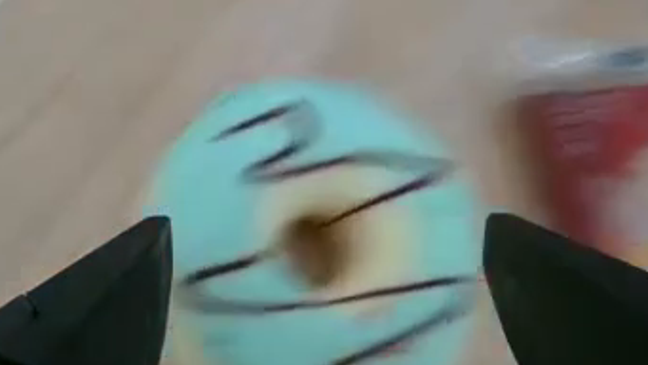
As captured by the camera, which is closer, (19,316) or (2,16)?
(19,316)

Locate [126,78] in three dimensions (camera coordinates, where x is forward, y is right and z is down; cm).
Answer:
(16.1, -5.4, -2.8)

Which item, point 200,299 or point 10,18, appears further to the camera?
point 10,18

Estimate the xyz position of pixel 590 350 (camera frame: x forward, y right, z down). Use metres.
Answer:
(0.082, 0.033, 0.021)

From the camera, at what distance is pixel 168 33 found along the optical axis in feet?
0.552

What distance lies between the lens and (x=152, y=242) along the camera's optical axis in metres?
0.093

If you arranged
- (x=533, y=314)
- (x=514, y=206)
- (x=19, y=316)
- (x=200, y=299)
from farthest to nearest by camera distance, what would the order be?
(x=514, y=206)
(x=200, y=299)
(x=533, y=314)
(x=19, y=316)

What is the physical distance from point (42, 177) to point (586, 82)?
172 millimetres

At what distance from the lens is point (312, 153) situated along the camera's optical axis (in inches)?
5.71

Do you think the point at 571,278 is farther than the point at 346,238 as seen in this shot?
No

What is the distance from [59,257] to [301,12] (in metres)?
0.099

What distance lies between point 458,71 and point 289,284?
0.101 m

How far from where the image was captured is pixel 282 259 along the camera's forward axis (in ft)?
0.443

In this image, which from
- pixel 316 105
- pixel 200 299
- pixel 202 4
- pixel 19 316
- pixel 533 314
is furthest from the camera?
pixel 202 4

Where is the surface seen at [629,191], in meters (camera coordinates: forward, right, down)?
(0.197, 0.093, 0.002)

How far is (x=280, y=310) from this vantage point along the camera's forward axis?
13.2cm

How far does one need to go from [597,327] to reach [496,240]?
27 mm

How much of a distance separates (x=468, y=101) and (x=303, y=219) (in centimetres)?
8.5

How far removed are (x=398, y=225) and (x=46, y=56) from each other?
0.330 ft

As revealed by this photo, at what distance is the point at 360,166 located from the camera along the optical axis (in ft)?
0.491

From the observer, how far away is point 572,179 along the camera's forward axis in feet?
0.622

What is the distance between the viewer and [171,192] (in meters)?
0.131

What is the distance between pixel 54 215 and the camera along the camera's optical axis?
0.147 metres
